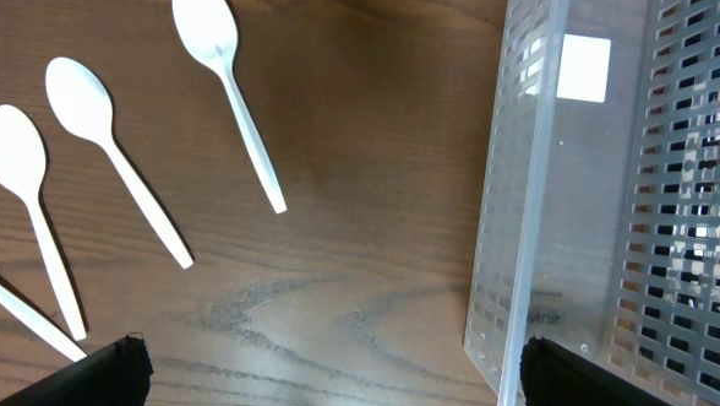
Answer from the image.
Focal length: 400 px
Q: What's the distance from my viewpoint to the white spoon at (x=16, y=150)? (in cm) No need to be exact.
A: About 27 centimeters
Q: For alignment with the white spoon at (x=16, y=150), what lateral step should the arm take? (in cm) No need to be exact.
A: Left: 22 centimeters
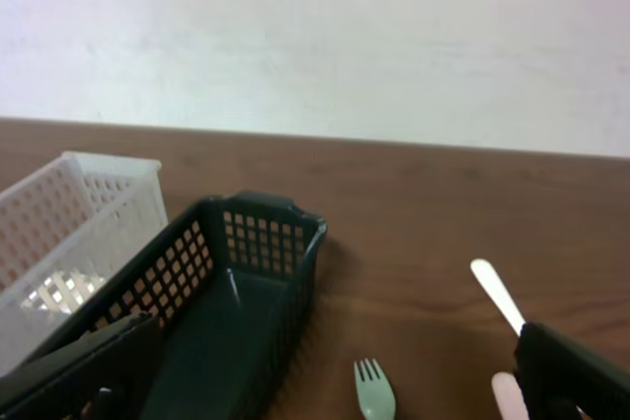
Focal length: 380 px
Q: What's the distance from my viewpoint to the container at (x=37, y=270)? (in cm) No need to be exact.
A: About 27 centimeters
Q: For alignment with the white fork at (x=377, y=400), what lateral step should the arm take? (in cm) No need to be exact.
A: Right: 3 centimeters
